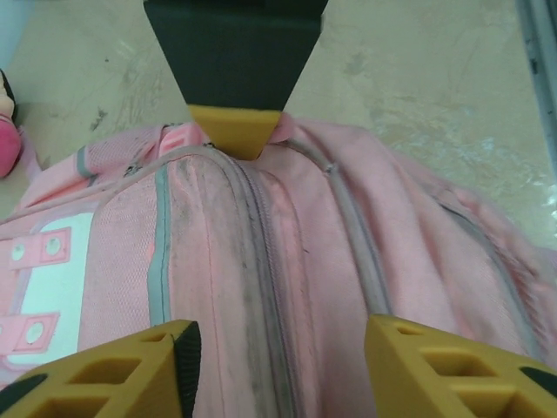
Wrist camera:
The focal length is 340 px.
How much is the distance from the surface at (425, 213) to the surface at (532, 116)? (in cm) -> 14.6
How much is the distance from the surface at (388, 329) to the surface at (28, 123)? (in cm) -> 56.7
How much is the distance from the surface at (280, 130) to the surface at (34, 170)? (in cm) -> 42.2
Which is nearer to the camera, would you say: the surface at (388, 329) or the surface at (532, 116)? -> surface at (388, 329)
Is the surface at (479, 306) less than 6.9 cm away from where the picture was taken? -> No
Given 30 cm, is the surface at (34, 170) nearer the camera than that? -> No
